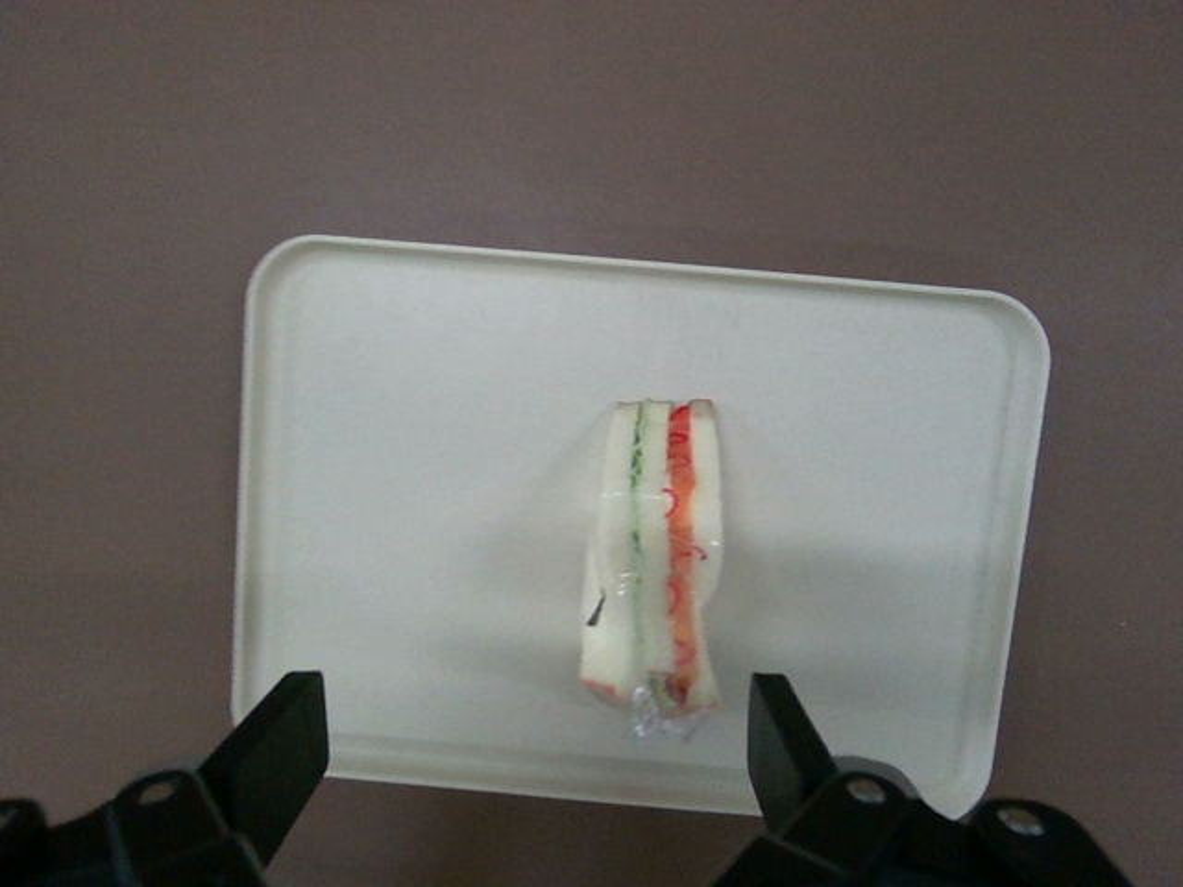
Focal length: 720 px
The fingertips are 190 mm off the work surface.
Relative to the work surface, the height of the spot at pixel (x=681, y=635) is 60 mm.
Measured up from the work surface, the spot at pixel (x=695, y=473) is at 35 mm.
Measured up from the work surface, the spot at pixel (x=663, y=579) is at 56 mm.
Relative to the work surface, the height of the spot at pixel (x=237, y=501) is 0 mm.
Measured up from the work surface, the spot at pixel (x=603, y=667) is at 56 mm.
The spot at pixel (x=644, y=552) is 54 mm above the work surface.
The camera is 348 mm above the work surface.
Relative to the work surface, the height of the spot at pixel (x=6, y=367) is 0 mm.
